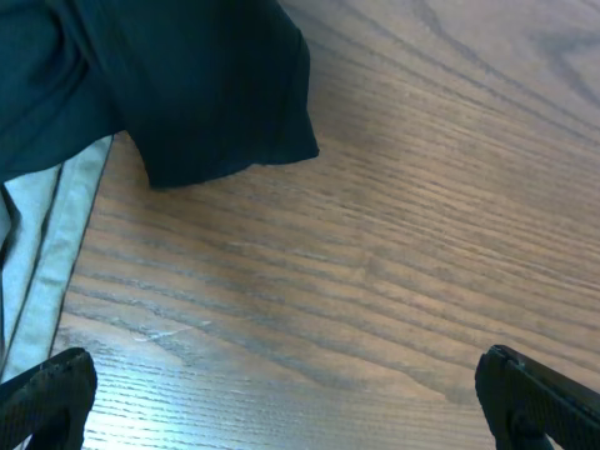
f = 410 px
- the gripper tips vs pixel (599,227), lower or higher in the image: Lower
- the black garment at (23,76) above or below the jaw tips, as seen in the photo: Above
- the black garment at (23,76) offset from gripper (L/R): Left by 0.11 metres
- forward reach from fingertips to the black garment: 0.11 metres
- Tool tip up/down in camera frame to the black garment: Up
